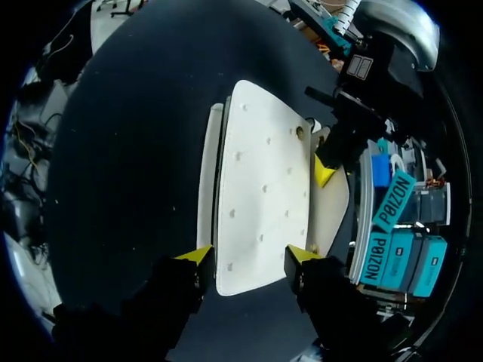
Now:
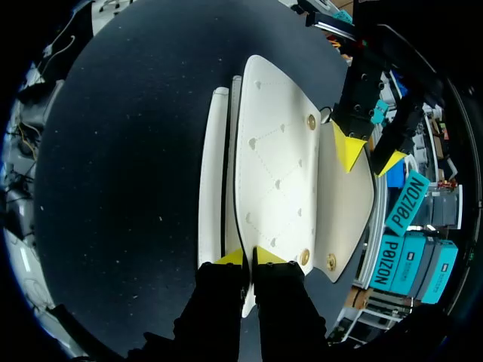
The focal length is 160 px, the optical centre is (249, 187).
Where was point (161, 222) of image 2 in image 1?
[168, 216]
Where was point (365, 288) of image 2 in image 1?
[356, 284]
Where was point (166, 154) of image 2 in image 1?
[172, 160]
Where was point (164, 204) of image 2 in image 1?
[170, 201]
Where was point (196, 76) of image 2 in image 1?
[195, 92]
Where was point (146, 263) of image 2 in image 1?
[154, 253]
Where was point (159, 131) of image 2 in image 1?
[165, 141]
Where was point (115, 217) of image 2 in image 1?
[128, 213]
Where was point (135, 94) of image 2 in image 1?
[143, 107]
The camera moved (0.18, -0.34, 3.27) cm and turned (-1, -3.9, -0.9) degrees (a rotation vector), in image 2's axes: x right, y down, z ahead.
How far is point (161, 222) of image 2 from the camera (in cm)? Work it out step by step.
Match in image 1: (168, 216)
Lens distortion: too large to triangulate
Estimated depth ≈ 11.9 cm
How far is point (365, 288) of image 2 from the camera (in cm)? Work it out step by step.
Match in image 1: (356, 284)
Lens distortion: too large to triangulate
Estimated depth ≈ 62.1 cm
